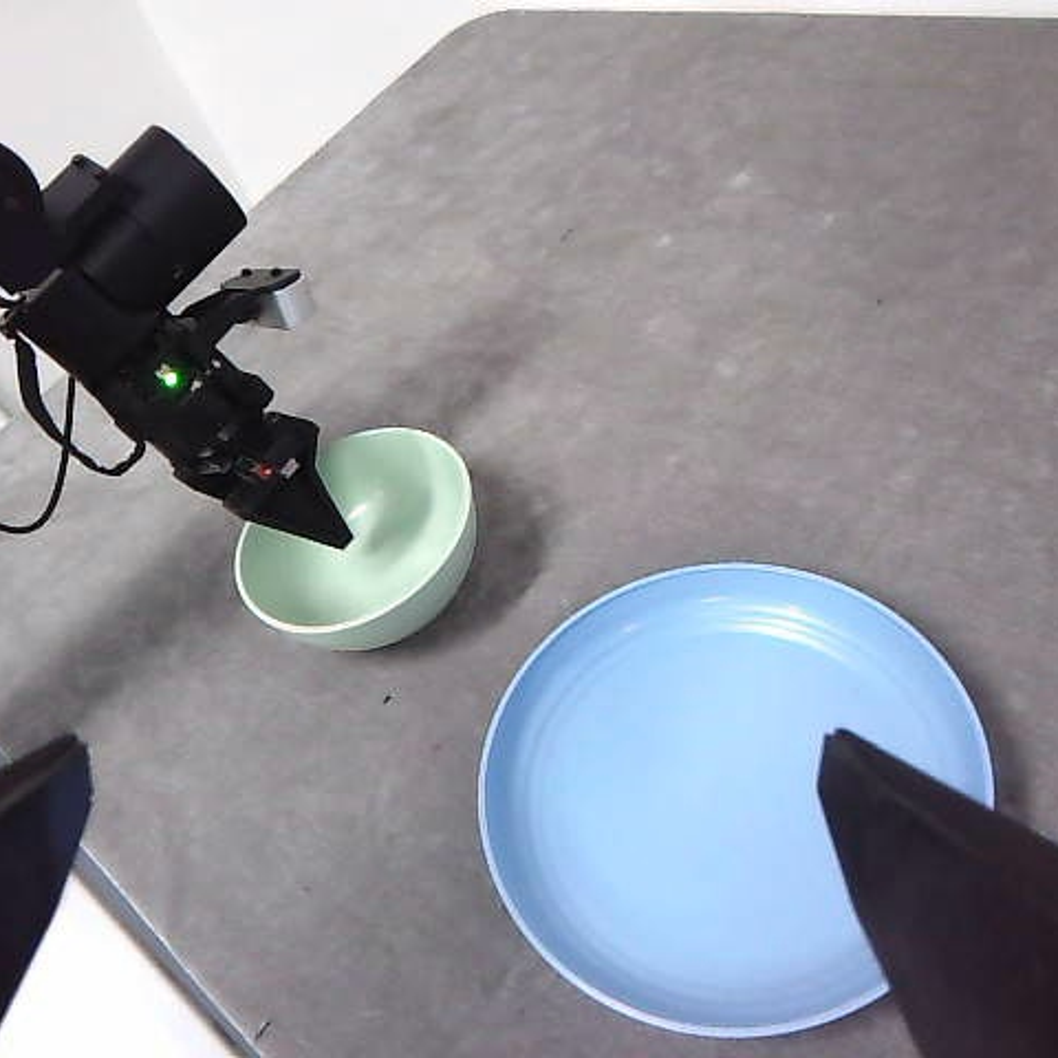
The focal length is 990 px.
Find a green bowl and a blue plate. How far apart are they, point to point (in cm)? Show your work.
Green bowl: at (400, 483), depth ≈ 57.3 cm
Blue plate: at (660, 854), depth ≈ 40.4 cm
Difference across the image ≈ 19.5 cm
Depth difference = 57.3 - 40.4 = 16.9 cm
Total distance = √(difference across the image² + depth difference²) = √(19.5² + 16.9²) = 25.8 cm
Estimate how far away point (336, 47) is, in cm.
110.2
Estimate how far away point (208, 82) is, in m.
1.290
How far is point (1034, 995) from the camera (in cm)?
8.4
